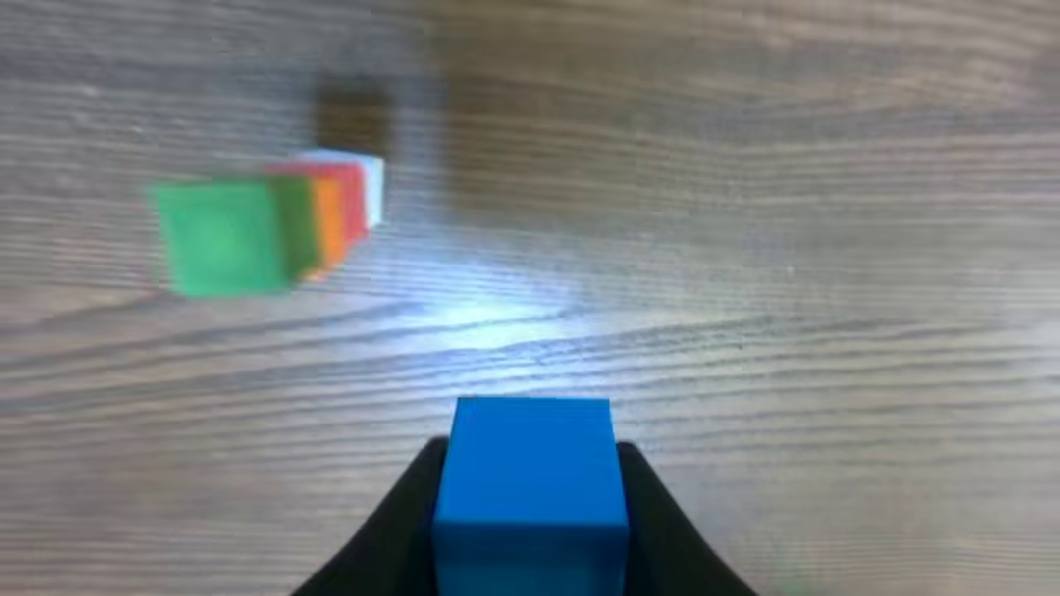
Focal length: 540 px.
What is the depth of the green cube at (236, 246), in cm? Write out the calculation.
Actual size ~ 2.7 cm
Endpoints: (232, 180), (239, 294)
Size in pixels = sqrt((239 - 232)**2 + (294 - 180)**2) = 114 px
Distance = focal length * actual size / size in pixels = 540 * 2.7 / 114 = 12.8 cm
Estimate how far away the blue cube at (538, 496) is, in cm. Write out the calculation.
Actual size ~ 2.5 cm
Endpoints: (438, 496), (623, 496)
Size in pixels = 623 - 438 = 185 px
Distance = focal length * actual size / size in pixels = 540 * 2.5 / 185 = 7.3 cm
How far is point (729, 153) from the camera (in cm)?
21.9
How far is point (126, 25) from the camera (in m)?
0.20
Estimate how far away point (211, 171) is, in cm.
21.7
